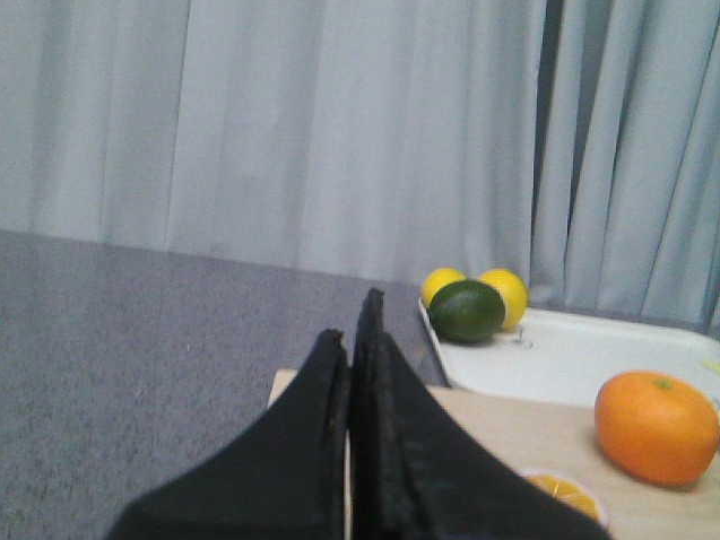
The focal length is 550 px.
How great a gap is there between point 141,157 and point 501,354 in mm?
523

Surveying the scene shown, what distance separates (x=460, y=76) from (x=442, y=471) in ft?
2.404

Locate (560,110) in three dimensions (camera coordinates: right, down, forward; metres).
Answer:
(0.270, -0.216, 0.744)

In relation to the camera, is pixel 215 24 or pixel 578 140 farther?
pixel 578 140

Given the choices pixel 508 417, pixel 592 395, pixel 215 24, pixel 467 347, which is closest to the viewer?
pixel 508 417

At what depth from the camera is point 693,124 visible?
76.4 centimetres

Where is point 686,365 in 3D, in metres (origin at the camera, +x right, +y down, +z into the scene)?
(0.359, 0.104, 0.620)

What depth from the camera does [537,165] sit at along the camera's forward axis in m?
0.775

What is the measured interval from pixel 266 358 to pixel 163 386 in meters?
0.097

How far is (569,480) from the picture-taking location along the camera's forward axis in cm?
34.1

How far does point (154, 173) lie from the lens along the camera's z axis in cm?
74.6

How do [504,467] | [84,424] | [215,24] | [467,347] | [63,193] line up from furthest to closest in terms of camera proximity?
[63,193] → [215,24] → [467,347] → [84,424] → [504,467]

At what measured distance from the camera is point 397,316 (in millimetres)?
654

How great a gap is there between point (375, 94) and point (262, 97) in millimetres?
151

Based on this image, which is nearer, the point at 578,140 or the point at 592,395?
the point at 592,395

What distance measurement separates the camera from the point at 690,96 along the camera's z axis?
0.752 metres

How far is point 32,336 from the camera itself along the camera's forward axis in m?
0.464

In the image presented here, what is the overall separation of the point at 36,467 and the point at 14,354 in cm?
15.7

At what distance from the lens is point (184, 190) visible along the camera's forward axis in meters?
0.753

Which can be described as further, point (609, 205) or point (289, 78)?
point (609, 205)

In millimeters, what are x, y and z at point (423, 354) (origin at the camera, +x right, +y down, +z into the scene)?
(62, 83, 550)

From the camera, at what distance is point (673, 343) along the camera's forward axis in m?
0.697

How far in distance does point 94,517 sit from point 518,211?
0.639 metres
